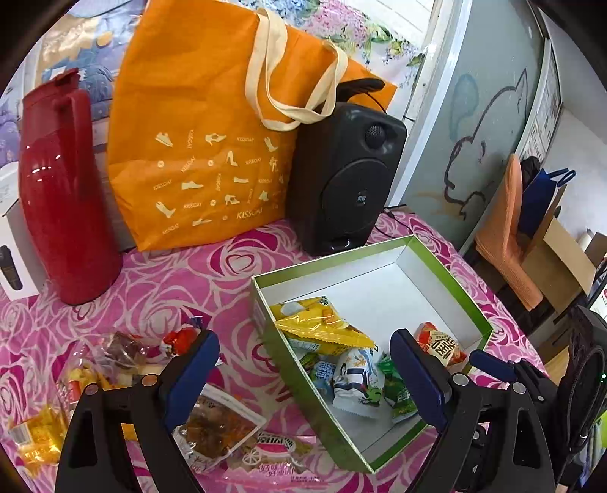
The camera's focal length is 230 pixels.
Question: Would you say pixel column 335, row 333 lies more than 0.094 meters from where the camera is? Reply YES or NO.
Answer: YES.

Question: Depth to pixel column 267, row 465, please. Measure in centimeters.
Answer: ~12.2 centimeters.

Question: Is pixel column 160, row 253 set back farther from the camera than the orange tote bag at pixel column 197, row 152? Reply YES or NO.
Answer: YES.

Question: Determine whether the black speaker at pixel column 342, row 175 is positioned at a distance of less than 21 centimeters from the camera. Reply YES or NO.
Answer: NO.

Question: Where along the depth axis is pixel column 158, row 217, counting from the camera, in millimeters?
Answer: ~236 millimeters.

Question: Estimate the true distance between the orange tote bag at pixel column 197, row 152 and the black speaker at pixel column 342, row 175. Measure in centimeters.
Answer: ~17.7 centimeters.

